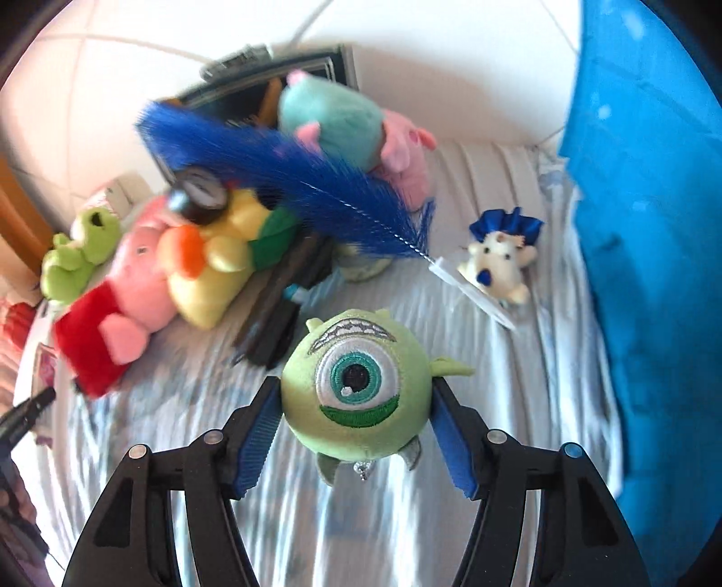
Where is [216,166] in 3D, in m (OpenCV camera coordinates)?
(-0.109, -0.111, 0.179)

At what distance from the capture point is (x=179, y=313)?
262 mm

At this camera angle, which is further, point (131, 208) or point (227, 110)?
point (131, 208)

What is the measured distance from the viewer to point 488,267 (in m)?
0.20

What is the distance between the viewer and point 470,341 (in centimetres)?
20.5

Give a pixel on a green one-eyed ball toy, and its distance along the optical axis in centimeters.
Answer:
[357,384], 9.6 centimeters

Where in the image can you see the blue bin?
(654, 226)

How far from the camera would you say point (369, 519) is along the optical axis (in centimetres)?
15.0

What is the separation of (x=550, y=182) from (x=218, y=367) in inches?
18.11

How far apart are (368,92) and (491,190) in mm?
229

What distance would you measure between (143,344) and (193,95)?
0.28 meters

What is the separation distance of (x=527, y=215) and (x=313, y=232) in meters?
0.24

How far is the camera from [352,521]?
0.15m

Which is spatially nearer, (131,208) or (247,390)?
(247,390)

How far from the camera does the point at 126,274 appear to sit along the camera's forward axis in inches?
8.20

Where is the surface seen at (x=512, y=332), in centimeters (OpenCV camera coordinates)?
(12.7, 2.0, 20.0)

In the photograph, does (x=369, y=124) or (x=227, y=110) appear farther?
(x=227, y=110)

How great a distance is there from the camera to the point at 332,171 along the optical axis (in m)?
0.17

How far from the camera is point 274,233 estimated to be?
0.689 ft
